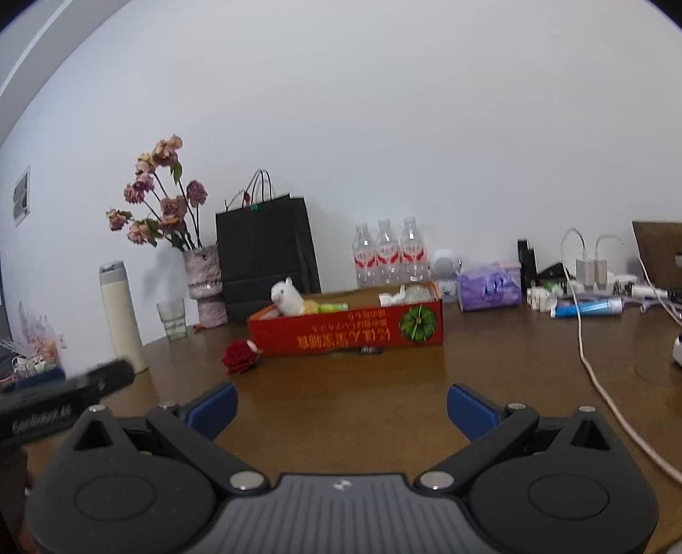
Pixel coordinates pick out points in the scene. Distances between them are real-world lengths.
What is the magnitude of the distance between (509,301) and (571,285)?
0.601 ft

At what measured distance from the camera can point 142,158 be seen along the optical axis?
745 mm

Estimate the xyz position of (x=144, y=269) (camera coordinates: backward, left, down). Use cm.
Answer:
(-106.6, 74.4, -4.5)

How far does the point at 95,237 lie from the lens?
112.6cm

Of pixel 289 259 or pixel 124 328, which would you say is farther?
pixel 289 259

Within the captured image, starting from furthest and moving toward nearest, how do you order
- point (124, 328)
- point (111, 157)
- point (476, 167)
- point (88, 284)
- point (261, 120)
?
point (88, 284) → point (111, 157) → point (261, 120) → point (476, 167) → point (124, 328)

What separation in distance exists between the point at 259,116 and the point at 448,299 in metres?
0.765

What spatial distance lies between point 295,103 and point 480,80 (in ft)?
1.767

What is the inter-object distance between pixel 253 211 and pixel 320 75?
46.6 centimetres

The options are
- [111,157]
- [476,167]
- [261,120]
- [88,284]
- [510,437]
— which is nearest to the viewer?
[510,437]

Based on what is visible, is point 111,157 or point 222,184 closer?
point 222,184

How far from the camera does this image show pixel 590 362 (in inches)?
11.85

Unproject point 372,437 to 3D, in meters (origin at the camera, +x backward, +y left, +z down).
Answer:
(-0.262, -0.029, 0.142)

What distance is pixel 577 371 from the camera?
289 millimetres

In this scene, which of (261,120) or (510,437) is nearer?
(510,437)

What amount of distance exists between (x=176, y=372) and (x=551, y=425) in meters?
0.585

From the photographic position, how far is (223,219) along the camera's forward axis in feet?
2.778

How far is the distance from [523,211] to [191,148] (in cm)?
104.1

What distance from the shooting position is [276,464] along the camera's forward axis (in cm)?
23.7

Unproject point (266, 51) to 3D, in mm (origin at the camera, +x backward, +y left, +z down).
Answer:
(-855, 242, -752)

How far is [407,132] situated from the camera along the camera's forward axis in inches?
31.60

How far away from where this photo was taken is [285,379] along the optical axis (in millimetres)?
429

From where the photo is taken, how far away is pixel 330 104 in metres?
0.839
